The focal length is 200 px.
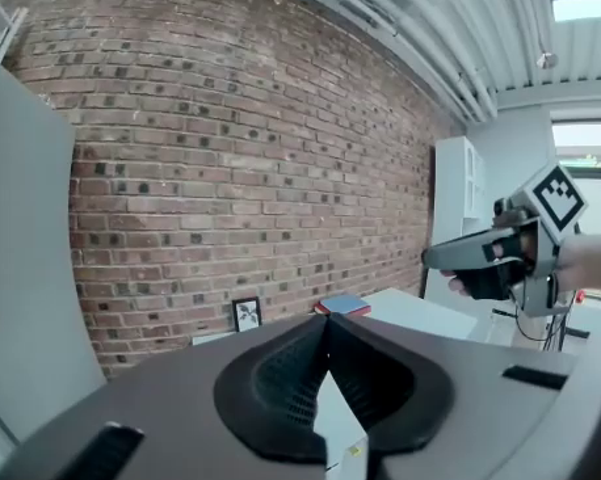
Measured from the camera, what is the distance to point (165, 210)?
626mm

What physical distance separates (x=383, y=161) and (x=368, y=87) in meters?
0.490

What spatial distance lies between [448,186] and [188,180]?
173.7cm

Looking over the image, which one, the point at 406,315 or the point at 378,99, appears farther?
the point at 378,99

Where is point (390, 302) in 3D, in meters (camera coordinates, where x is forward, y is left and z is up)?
(1.077, -0.522, -0.379)

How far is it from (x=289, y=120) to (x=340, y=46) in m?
0.640

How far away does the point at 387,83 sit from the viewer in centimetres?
104.7

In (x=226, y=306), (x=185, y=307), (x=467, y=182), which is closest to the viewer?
(x=185, y=307)

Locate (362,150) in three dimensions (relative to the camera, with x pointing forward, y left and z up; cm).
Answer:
(101.5, -34.7, 51.2)

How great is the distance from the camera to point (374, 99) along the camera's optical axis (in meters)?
1.003

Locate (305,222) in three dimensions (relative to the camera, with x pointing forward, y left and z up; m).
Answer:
(0.903, -0.020, 0.081)

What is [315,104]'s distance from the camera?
2.691 ft

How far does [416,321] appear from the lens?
0.838 meters

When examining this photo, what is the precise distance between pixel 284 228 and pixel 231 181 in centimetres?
29.1

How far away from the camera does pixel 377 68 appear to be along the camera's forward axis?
97.9 centimetres

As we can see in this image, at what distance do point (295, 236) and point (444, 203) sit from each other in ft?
4.263

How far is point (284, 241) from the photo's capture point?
34.09 inches

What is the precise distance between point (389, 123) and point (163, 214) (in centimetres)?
134.5

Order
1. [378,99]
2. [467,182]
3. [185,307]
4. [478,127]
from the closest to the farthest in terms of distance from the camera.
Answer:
1. [185,307]
2. [378,99]
3. [467,182]
4. [478,127]

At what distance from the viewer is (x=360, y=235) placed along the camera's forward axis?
1095mm

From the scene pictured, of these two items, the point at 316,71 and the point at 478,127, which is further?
the point at 478,127

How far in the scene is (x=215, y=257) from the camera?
0.737 m

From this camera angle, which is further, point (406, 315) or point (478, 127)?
point (478, 127)
